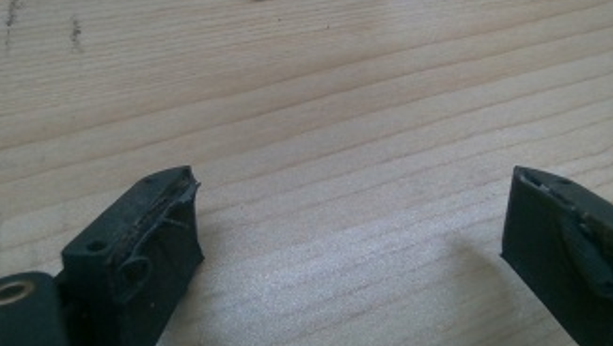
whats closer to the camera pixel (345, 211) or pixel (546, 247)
pixel (546, 247)

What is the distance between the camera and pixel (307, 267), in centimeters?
10.6

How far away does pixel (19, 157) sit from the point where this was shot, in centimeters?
11.6

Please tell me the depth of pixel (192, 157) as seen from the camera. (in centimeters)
11.9

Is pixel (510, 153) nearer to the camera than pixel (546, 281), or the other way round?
pixel (546, 281)

